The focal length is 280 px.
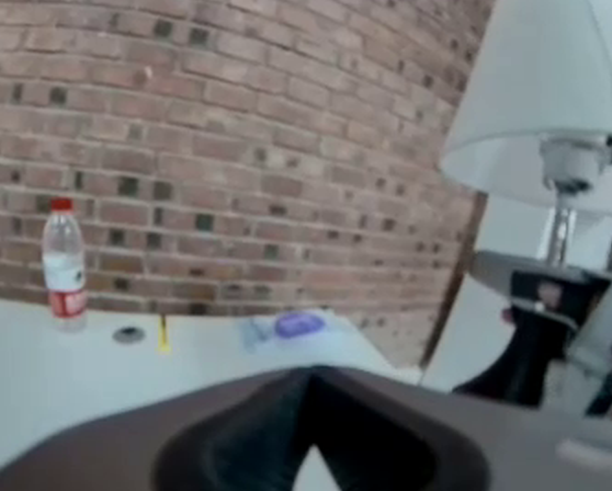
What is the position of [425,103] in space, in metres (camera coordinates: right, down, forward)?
(0.373, -0.438, 0.758)

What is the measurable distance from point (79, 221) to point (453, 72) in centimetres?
115.5

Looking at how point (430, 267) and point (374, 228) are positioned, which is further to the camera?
point (430, 267)

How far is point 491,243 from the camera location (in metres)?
0.890

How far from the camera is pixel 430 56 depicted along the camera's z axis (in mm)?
714

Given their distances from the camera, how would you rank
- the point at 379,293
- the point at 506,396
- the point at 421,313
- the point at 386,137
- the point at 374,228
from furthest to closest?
the point at 421,313, the point at 379,293, the point at 374,228, the point at 386,137, the point at 506,396

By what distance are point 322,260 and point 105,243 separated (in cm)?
55.7

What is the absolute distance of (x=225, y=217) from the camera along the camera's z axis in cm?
64.4

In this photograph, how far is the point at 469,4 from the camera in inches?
27.70

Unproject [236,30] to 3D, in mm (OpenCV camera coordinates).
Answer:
(-158, -482, 512)

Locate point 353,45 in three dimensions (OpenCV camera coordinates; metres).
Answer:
(0.126, -0.527, 0.620)

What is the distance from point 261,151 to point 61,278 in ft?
1.573

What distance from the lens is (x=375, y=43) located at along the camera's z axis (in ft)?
2.098

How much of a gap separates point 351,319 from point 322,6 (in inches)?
36.31

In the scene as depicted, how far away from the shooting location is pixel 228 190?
0.627 meters

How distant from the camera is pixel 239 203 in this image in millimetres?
646

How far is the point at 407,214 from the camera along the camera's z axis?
857mm

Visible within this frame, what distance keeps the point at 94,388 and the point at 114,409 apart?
0.048m

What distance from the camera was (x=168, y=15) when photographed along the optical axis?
0.448m

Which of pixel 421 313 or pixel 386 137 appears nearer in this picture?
pixel 386 137

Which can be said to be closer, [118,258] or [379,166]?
[118,258]

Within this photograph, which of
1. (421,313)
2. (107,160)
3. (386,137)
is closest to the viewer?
(107,160)

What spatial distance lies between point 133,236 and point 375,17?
0.850 metres
